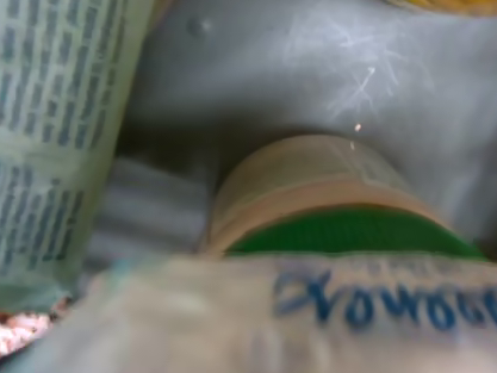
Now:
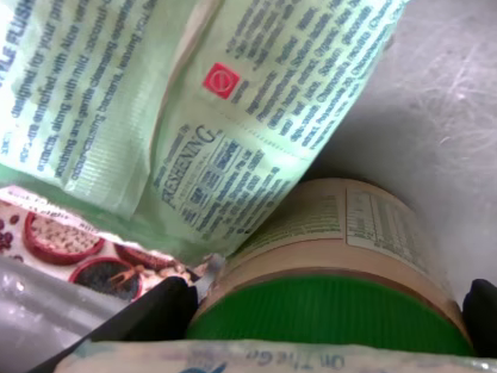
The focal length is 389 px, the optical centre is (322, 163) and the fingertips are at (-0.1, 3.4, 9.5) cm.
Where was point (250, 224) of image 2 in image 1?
[58, 248]
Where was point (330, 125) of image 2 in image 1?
[103, 120]
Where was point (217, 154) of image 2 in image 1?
out of view
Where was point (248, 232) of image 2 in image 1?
[61, 258]
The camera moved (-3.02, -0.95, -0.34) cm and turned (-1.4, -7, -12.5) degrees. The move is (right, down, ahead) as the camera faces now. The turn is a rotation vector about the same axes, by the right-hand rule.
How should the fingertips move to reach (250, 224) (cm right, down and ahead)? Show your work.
Match in image 1: (58, 248)
Lens distortion: small
With the camera's turn undone = (58, 248) rotated by (1.4, 7, 12.5) degrees = (113, 183)
Shift in x = 113 - 250 = -137 px
Pixels from centre = 113 - 322 = -209 px
Depth = (focal length * move right - pixels from centre * move ahead) / shift = (389 * (-3.02) - (-209) * (-0.34)) / (-137) = (-1174.78 - 71.06) / (-137) = -1245.84 / (-137) = 9.1 cm
Right of the camera = (x - centre x) * depth / focal length = (250 - 322) * 9.1 / 389 = -1.7 cm
Down from the camera = (y - centre y) * depth / focal length = (224 - 163) * 9.1 / 389 = 1.4 cm
Offset = (right, down, depth) - fingertips = (-1.7, 1.4, 9.1) - (-0.1, 3.4, 9.5) = (-1.6, -2.0, -0.4) cm
Between the fingers? no
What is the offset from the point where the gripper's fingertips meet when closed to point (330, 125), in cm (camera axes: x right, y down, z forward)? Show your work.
Match in image 1: (103, 120)
Lens distortion: small
With the camera's turn undone = (103, 120) rotated by (1.4, 7, 12.5) degrees = (175, 74)
Shift in x = 175 - 330 = -155 px
Pixels from centre = 175 - 322 = -147 px
Depth = (focal length * move right - pixels from centre * move ahead) / shift = (389 * (-3.02) - (-147) * (-0.34)) / (-155) = (-1174.78 - 49.98) / (-155) = -1224.76 / (-155) = 7.9 cm
Right of the camera = (x - centre x) * depth / focal length = (330 - 322) * 7.9 / 389 = 0.2 cm
Down from the camera = (y - centre y) * depth / focal length = (125 - 163) * 7.9 / 389 = -0.8 cm
Offset = (right, down, depth) - fingertips = (0.2, -0.8, 7.9) - (-0.1, 3.4, 9.5) = (0.3, -4.2, -1.6) cm
Between the fingers? no
